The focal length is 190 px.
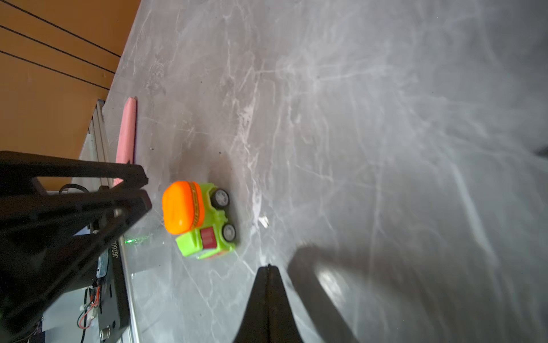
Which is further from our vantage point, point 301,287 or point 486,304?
point 301,287

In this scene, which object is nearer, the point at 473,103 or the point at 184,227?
the point at 473,103

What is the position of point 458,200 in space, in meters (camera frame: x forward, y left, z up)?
(0.069, -0.069, -0.012)

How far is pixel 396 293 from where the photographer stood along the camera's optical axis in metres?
0.077

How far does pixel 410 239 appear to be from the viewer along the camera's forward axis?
0.249ft

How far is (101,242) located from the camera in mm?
112

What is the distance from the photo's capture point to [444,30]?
76 millimetres

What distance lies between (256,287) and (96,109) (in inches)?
20.58

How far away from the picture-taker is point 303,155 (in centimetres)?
10.8

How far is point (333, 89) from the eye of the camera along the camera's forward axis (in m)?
0.101

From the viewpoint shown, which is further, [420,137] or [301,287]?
[301,287]

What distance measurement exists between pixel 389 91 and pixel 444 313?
8.2 cm

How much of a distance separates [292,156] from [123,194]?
0.337 ft

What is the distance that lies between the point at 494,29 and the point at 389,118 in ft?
0.134

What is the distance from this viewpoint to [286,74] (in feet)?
0.395

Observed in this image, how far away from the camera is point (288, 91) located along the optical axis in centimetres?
11.9

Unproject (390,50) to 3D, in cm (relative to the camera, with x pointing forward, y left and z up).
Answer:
(8.7, -5.6, 4.9)
